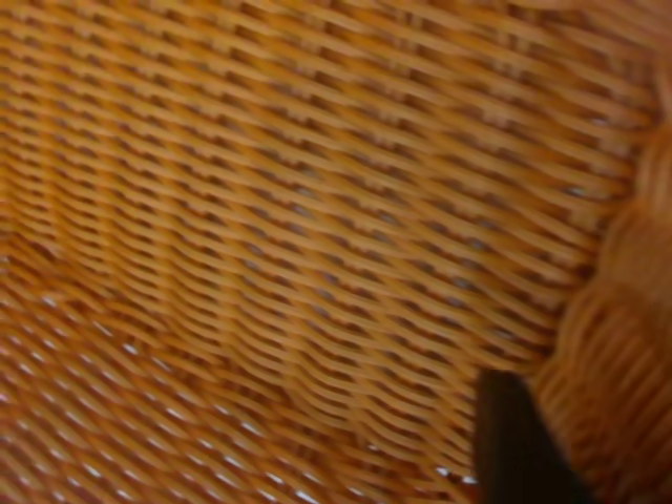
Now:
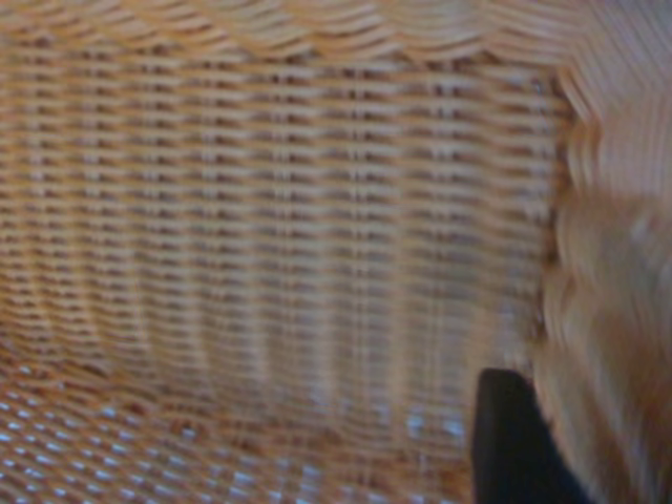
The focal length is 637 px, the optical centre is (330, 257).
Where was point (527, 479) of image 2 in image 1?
on the gripper
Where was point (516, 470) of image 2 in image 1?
on the gripper
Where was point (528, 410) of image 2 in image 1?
on the gripper
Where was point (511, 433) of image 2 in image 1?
on the gripper
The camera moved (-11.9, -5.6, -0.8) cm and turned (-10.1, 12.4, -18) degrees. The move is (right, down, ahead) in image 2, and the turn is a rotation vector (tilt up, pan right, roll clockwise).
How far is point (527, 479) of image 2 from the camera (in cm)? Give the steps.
Match in image 1: it moves with the camera, so can't triangulate
Estimated depth ≈ 8.8 cm
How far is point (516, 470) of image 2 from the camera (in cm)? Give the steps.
Match in image 1: it moves with the camera, so can't triangulate
Estimated depth ≈ 9.0 cm
